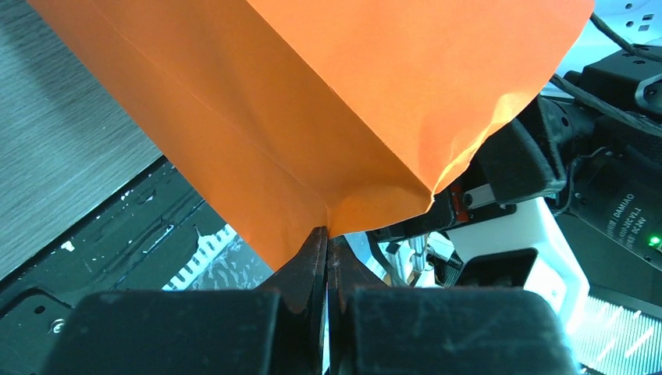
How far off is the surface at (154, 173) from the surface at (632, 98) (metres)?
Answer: About 0.355 metres apart.
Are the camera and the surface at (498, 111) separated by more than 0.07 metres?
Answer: yep
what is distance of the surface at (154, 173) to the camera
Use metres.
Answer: The surface at (154, 173) sits about 0.303 metres away.
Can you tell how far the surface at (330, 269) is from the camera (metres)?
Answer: It's about 0.094 metres away.
